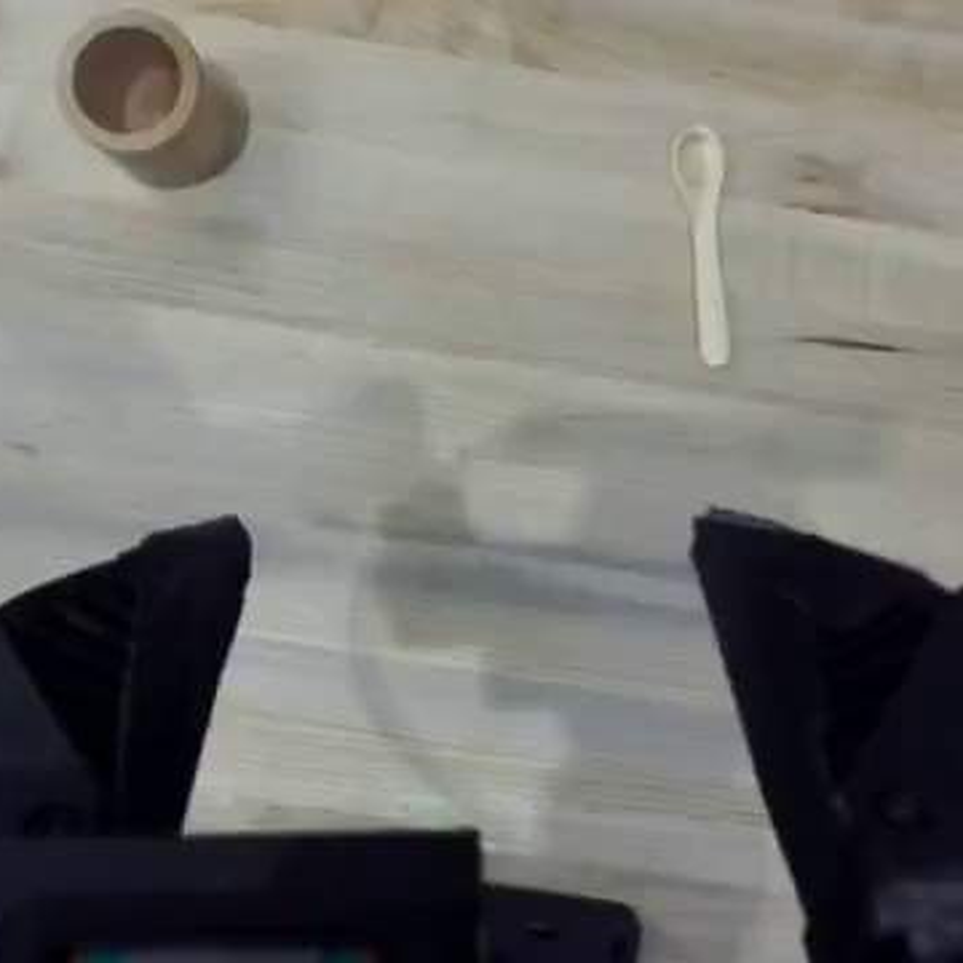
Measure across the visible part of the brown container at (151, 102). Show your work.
Physical span: about 5.4 cm
Edges: (106, 152), (195, 52)
Span in the image = sqrt((195 - 106)^2 + (152 - 52)^2) = 134 px
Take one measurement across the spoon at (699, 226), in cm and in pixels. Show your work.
Physical span: about 11.0 cm
Edges: (697, 126), (704, 362)
Span in the image = sqrt((704 - 697)^2 + (362 - 126)^2) = 236 px
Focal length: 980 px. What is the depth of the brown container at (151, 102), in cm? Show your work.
Distance = focal length * physical span / span in the image = 980 * 5.4 / 134 = 39.5 cm
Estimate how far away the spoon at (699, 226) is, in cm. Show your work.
Distance = focal length * physical span / span in the image = 980 * 11.0 / 236 = 45.7 cm
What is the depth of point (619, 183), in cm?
45.7
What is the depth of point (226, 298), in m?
0.45
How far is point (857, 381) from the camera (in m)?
0.46
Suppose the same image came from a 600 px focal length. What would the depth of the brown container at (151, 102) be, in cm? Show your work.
Distance = focal length * physical span / span in the image = 600 * 5.4 / 134 = 24.2 cm
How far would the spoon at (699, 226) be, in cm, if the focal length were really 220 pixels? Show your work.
Distance = focal length * physical span / span in the image = 220 * 11.0 / 236 = 10.3 cm
